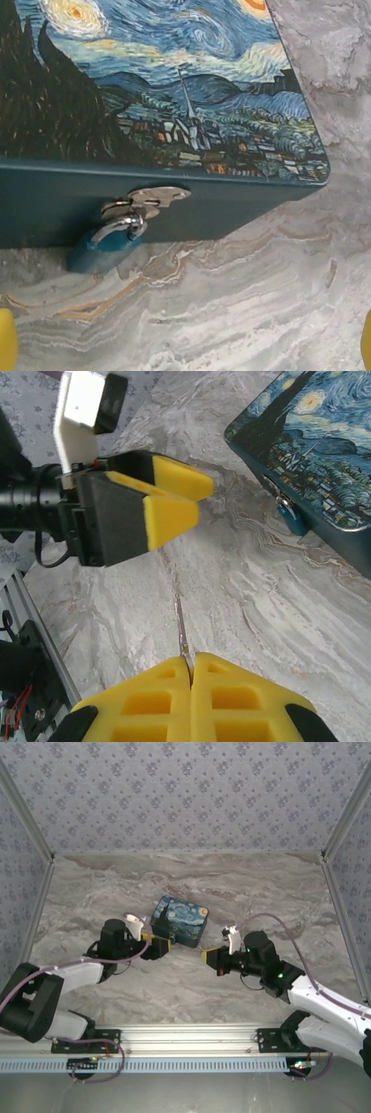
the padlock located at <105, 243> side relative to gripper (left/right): left
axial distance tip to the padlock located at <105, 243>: 2 inches
